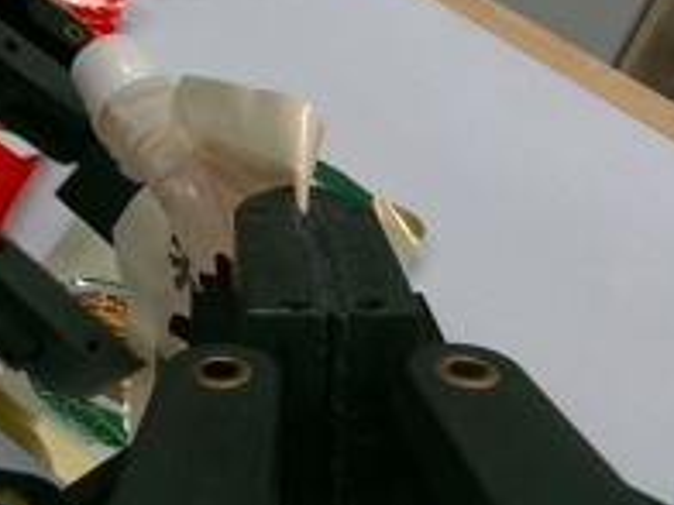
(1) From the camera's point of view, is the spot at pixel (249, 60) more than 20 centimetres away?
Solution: Yes.
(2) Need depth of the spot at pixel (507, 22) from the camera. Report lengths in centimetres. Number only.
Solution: 57
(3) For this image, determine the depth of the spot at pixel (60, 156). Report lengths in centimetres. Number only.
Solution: 19
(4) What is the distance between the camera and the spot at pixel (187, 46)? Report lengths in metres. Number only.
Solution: 0.42
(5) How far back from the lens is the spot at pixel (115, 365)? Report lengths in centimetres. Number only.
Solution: 15
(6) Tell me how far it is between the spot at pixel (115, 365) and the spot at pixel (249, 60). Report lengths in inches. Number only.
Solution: 12
